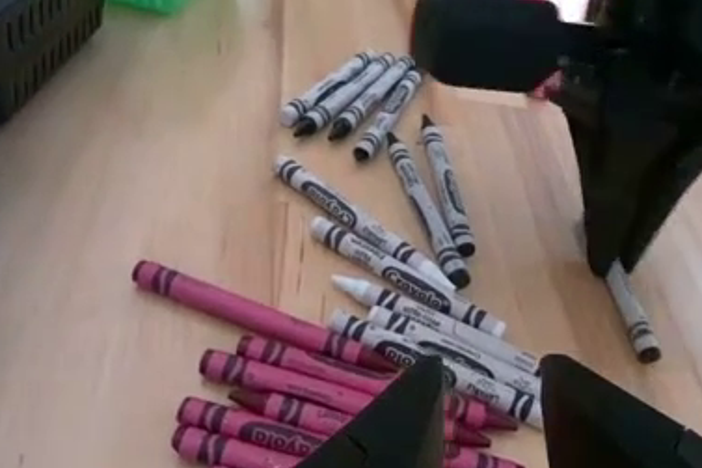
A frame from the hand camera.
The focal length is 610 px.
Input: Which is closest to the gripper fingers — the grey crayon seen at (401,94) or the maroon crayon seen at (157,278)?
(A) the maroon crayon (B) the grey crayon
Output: A
